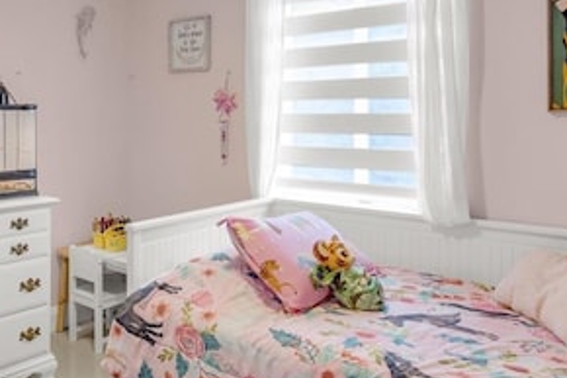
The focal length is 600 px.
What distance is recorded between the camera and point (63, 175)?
3699mm

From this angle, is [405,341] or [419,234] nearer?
[405,341]

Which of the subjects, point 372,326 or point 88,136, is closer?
point 372,326

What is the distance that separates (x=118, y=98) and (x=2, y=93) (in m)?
1.02

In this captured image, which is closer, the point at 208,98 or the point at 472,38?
the point at 472,38

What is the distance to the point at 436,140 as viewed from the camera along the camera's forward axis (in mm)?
2898

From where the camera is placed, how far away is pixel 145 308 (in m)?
2.47

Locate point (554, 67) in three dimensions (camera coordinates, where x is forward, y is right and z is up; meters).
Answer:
(2.67, 1.10, 0.52)

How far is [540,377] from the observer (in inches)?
76.9

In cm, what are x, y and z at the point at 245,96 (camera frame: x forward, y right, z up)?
(354, -23, 55)

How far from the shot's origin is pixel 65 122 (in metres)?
3.67

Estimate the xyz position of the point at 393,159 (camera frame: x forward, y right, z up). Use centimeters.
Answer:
(314, 53, 16)

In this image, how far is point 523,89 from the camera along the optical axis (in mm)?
2771

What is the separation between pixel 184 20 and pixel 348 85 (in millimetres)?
1232

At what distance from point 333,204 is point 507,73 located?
1.06m

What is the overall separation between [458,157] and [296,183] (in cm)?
95

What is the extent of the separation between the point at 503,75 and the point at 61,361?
8.79 feet

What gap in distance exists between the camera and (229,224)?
103 inches

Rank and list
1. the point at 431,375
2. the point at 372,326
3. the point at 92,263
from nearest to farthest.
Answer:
the point at 431,375 < the point at 372,326 < the point at 92,263

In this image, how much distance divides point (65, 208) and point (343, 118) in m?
1.83

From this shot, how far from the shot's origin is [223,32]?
361 cm

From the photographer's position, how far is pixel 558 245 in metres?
2.75

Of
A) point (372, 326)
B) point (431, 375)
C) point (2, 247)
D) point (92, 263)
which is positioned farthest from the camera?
point (92, 263)
